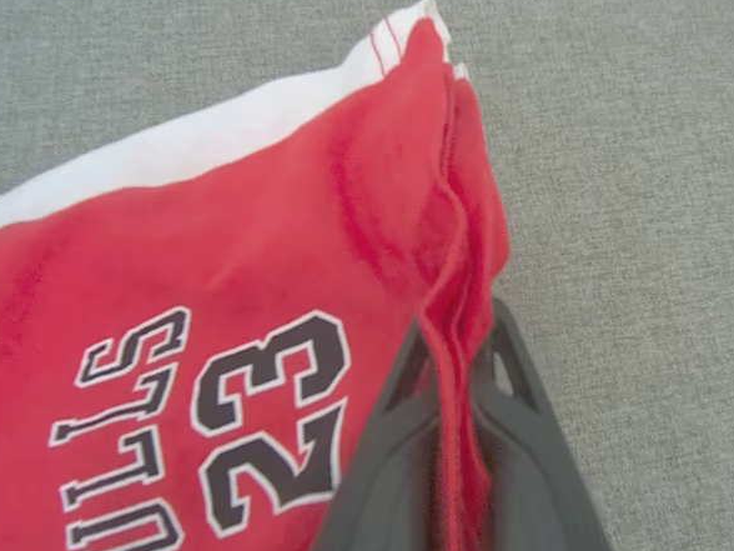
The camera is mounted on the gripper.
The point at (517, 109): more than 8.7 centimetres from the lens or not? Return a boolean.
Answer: true
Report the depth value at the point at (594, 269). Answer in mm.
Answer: 189 millimetres
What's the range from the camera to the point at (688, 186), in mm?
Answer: 197 millimetres
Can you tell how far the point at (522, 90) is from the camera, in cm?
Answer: 21.0 centimetres
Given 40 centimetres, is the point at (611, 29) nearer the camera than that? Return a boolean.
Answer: true
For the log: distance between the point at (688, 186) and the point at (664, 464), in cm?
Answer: 9.6 centimetres
